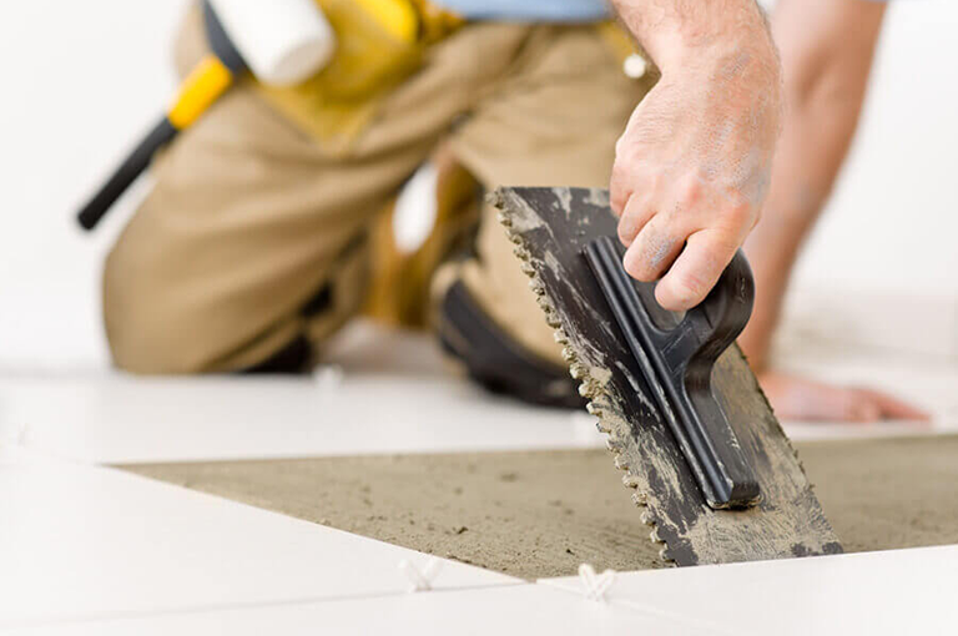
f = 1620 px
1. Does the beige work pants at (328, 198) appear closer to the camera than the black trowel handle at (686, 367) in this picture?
nope
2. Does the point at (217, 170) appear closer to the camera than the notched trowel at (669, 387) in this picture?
nope
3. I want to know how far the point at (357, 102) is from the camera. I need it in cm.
About 157.9 centimetres from the camera.
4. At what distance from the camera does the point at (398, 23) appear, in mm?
Depth: 1535 millimetres.
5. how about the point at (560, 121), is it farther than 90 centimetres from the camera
yep
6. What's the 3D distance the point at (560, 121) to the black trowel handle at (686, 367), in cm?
I get 69.5 centimetres.
